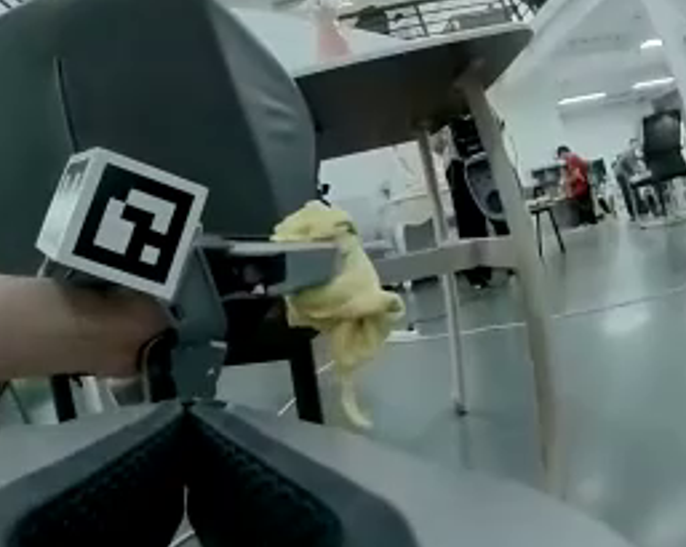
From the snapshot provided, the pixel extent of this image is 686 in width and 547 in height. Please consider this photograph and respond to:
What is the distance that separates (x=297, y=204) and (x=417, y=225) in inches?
127.12

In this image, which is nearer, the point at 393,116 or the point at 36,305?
the point at 36,305

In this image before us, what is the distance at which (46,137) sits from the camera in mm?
303

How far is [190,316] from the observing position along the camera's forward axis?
0.21 meters

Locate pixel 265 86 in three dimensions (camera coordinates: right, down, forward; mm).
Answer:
(-67, -180, 362)

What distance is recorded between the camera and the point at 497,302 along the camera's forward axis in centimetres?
228.8

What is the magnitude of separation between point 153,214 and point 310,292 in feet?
0.46

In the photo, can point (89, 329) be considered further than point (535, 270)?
No

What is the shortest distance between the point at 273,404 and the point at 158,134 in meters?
1.21

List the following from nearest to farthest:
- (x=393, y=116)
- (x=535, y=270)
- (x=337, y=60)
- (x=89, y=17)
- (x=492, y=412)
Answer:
(x=89, y=17), (x=337, y=60), (x=535, y=270), (x=393, y=116), (x=492, y=412)

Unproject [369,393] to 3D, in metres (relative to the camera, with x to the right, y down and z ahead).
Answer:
(0.092, 0.377, 1.331)

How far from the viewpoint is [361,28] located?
556.9 cm

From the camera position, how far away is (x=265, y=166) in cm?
35.3

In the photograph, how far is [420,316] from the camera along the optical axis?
7.733 ft

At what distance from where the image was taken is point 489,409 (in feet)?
3.58

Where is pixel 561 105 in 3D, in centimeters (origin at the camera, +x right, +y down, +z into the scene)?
(400.7, -272.3, 689.0)

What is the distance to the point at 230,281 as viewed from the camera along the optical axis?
0.790ft

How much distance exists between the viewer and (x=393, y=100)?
0.70 metres

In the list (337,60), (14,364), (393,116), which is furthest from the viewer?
(393,116)

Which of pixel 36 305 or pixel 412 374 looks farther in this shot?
pixel 412 374

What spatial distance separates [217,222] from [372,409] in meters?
0.98

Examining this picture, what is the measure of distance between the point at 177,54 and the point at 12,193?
23.1 centimetres

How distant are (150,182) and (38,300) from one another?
101 millimetres
